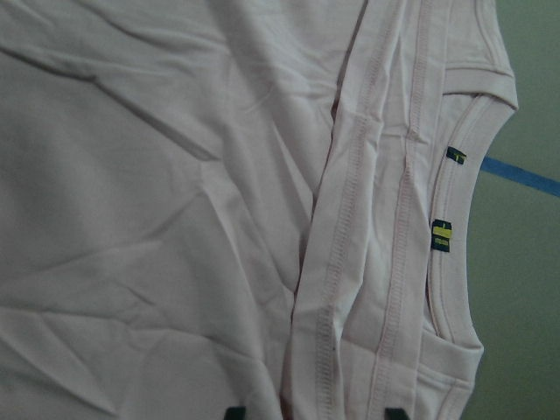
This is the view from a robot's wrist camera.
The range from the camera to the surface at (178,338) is 18.6cm.
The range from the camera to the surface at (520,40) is 27.4cm.
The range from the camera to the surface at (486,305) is 22.7cm.
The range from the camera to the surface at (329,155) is 22.1cm.
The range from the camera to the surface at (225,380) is 18.6cm.
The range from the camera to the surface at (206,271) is 19.4cm.
